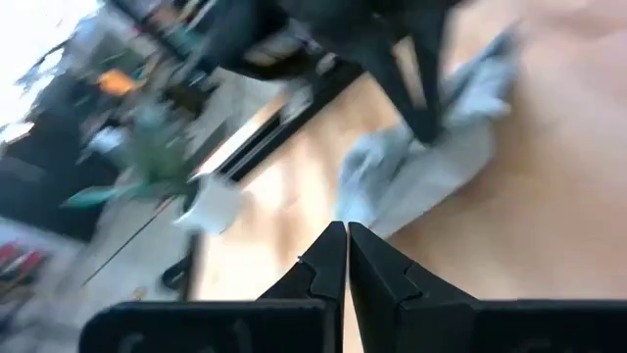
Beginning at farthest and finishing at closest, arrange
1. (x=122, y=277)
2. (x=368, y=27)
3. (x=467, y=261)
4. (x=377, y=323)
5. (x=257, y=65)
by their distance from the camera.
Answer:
(x=122, y=277), (x=467, y=261), (x=257, y=65), (x=368, y=27), (x=377, y=323)

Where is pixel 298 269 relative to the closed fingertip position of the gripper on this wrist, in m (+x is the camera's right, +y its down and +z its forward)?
(-0.014, 0.001, -0.038)

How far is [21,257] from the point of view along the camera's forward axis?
154.50 inches

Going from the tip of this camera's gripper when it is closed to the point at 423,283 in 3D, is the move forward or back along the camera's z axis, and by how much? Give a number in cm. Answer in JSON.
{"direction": "back", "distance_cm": 4.5}

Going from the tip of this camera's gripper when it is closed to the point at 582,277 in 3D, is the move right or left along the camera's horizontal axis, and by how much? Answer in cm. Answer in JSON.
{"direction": "right", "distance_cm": 16.1}

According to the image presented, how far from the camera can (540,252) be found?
8.80 inches

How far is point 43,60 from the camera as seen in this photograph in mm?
3642

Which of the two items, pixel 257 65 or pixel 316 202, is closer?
pixel 257 65

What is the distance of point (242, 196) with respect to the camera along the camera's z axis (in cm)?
57.8

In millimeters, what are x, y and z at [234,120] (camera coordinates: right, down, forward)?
(-814, -591, 3162)

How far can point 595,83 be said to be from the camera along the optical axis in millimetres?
251

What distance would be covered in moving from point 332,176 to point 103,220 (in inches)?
216.32

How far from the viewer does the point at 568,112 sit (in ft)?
0.834

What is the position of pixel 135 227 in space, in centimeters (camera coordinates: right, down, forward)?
(-216.2, 58.0, 377.3)

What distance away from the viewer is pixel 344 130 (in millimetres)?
456

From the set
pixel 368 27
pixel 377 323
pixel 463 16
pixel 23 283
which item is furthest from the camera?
pixel 23 283

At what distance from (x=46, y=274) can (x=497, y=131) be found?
536.3cm

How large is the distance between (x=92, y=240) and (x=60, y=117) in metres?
2.184

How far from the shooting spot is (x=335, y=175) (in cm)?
42.3

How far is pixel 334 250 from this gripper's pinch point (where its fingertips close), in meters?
0.029

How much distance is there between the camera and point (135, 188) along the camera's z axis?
18.79 inches

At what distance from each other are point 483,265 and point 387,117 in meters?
0.219

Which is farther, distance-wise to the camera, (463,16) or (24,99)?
(24,99)

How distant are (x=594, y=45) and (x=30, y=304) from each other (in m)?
5.290

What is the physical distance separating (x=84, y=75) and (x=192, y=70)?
3.592 metres

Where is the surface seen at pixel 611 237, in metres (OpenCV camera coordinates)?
(0.189, 0.037, 0.200)
